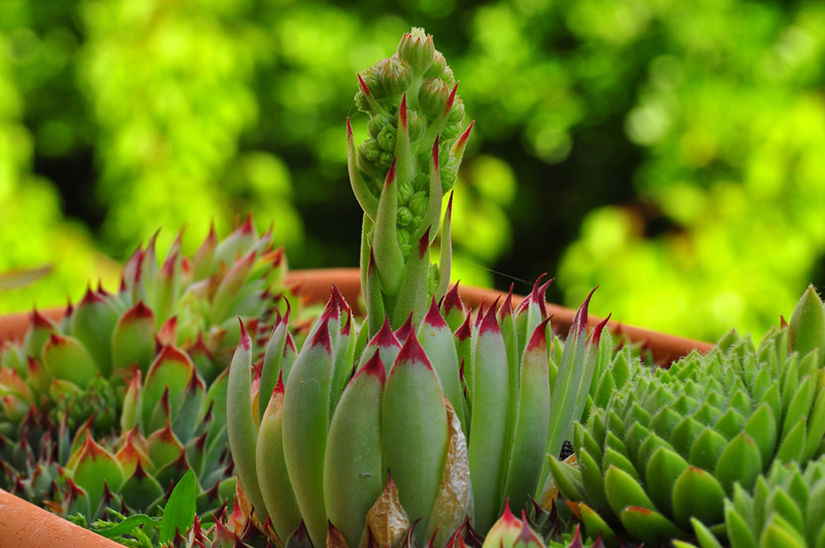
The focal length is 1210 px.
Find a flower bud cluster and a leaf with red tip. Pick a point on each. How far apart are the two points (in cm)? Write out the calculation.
Flower bud cluster: at (421, 126), depth ≈ 22.1 cm
Leaf with red tip: at (488, 420), depth ≈ 21.3 cm
Gap across the image ≈ 5.4 cm
Depth gap = 22.1 - 21.3 = 0.8 cm
Straight-line distance = √(gap across the image² + depth gap²) = √(5.4² + 0.8²) = 5.5 cm
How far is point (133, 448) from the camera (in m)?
0.28
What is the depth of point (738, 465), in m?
0.19
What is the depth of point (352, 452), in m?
0.20
